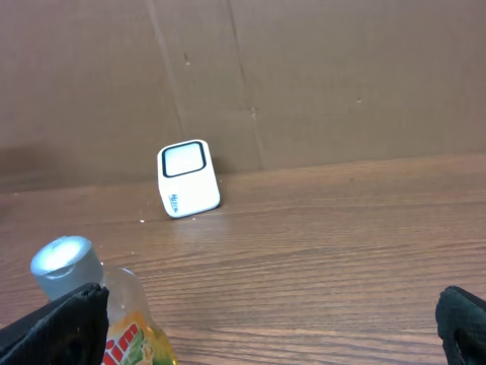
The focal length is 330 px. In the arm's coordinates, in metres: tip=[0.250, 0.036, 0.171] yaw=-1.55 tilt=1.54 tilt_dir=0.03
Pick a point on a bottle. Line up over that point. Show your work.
Bottle: pixel (68, 267)
Going straight down, the gripper lands: below the picture
Gap right in the picture ~ -0.123 m
Gap up in the picture ~ 0.069 m
Picture right, in the arm's axes = (cos(yaw), sin(yaw)) = (cos(-1.55), sin(-1.55)) = (0.021, -1.000)
Picture up, in the arm's axes = (-sin(yaw), cos(yaw)) = (1.000, 0.021)
Move = gap right * picture right + gap up * picture up = -0.123 * (0.021, -1.000) + 0.069 * (1.000, 0.021) = (0.066, 0.124) m
Target = tip + move = (0.250, 0.036) + (0.066, 0.124) = (0.316, 0.160) m
Length of the move = sqrt(0.066**2 + 0.124**2) = 0.140 m
Lined up already (within 0.02 m)? 0.140 >= 0.02, so no
